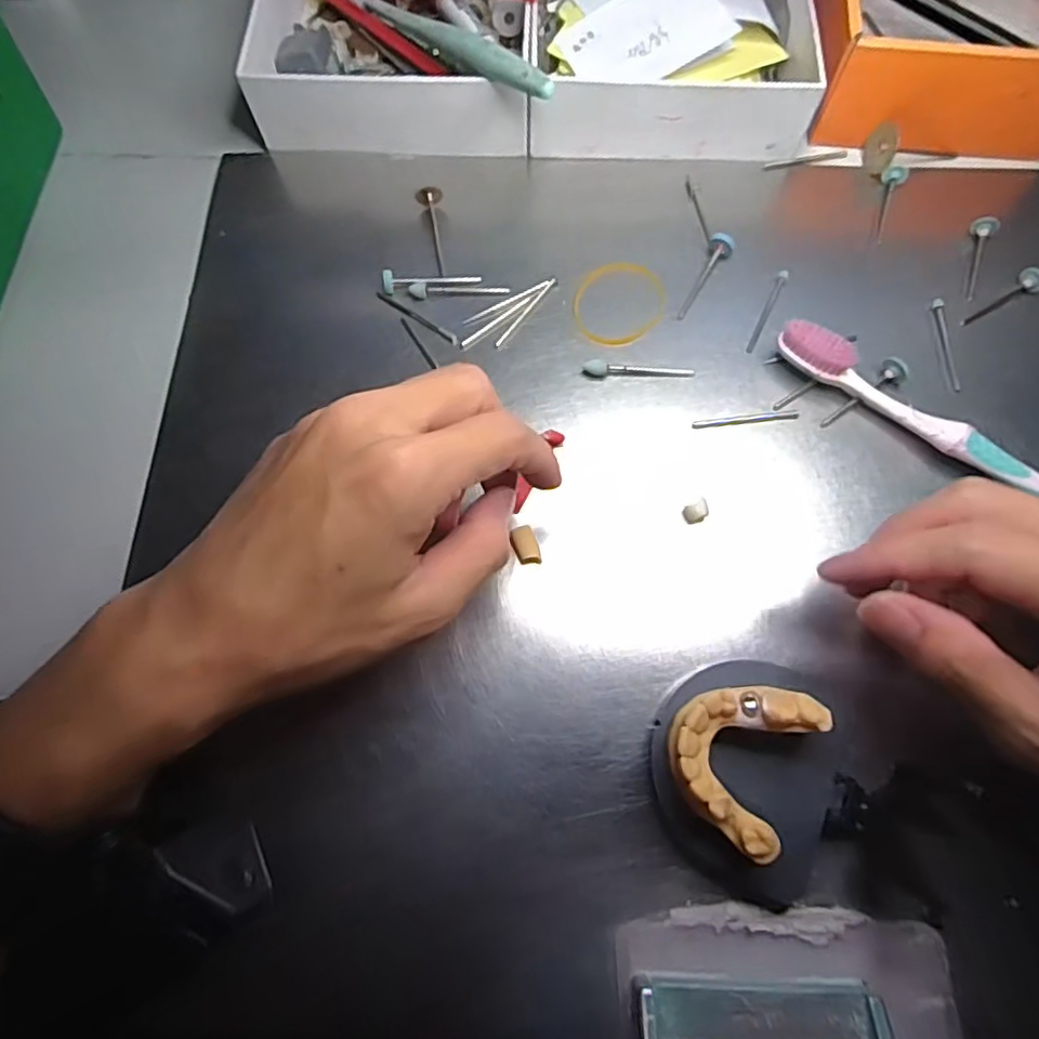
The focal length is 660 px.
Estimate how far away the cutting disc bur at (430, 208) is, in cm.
30.9
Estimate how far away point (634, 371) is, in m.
0.28
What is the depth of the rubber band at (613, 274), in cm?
29.5
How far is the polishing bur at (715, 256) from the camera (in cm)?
29.9
